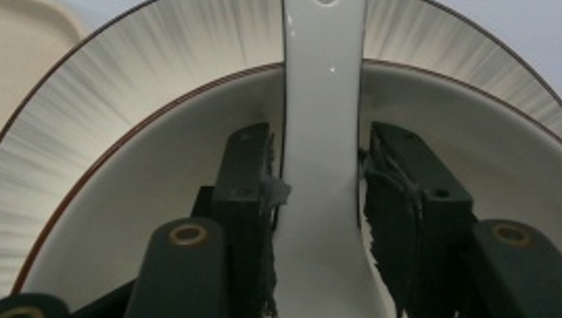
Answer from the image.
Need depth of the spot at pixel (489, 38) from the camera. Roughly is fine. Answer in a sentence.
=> I'd say 0.15 m.
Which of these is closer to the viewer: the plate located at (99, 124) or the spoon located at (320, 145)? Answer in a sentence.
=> The spoon is nearer the lens.
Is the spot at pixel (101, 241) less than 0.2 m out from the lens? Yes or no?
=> Yes.
